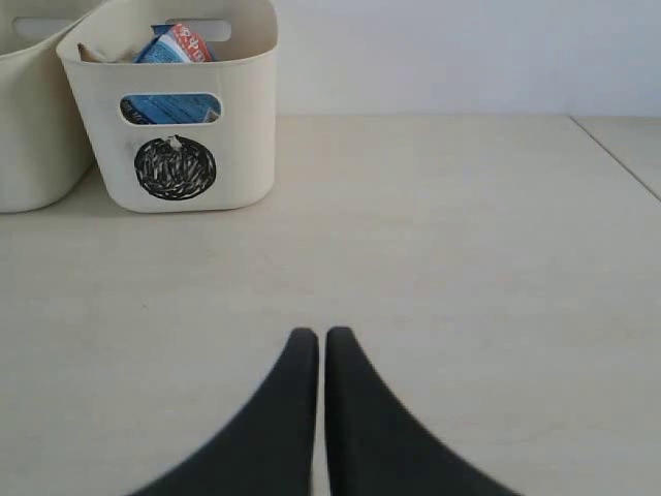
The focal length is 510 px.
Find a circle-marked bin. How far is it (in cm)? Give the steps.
Position in the image: (217, 165)
Opposite edges: (79, 106), (275, 106)
Span in pixels = 275 - 79 = 196 px
Physical span ≈ 15.8 cm
Depth = focal length · physical span / span in pixels = 510 · 15.8 / 196 = 41.1 cm
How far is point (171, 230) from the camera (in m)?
0.45
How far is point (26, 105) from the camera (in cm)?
42.0
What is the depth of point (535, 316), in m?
0.37
